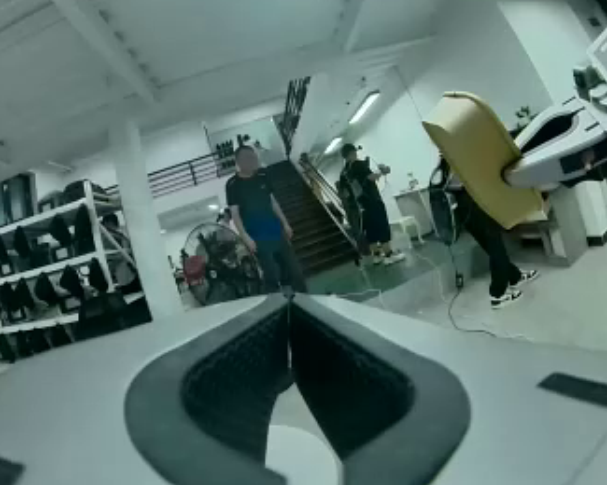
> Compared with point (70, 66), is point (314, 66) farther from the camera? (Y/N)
Y
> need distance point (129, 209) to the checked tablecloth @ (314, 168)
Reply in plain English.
I'd need a view that shows the checked tablecloth, and this one doesn't.
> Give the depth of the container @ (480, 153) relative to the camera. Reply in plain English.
Estimated at 26 cm.
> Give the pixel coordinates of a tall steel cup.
I don't see the tall steel cup anywhere in the frame.
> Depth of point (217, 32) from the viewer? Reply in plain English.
Roughly 177 cm from the viewpoint.
